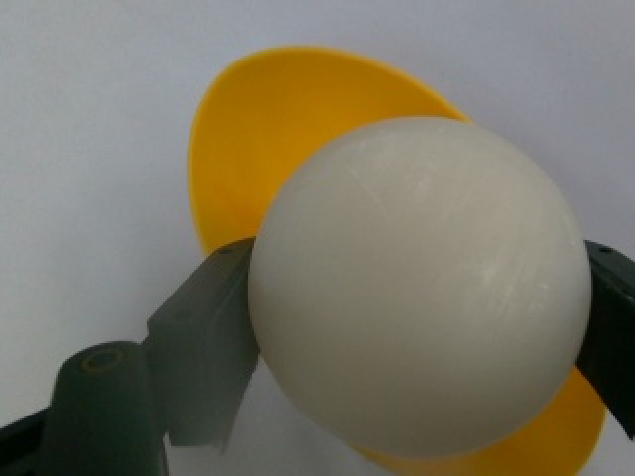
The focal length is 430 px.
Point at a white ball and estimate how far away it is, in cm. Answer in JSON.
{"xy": [421, 292], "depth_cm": 6.4}
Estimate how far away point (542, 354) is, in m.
0.067
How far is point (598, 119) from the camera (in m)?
0.162
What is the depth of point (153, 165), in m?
0.167
